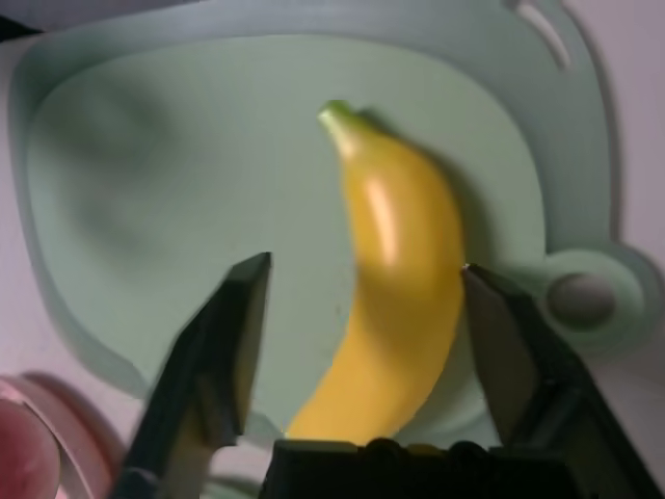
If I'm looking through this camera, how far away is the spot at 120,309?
26.4cm

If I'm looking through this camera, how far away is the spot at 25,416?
31.8cm

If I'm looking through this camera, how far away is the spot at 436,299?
13.8cm

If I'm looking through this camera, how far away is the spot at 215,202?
20.5cm

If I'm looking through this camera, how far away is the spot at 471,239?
14.8cm

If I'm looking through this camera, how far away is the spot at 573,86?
12.4cm

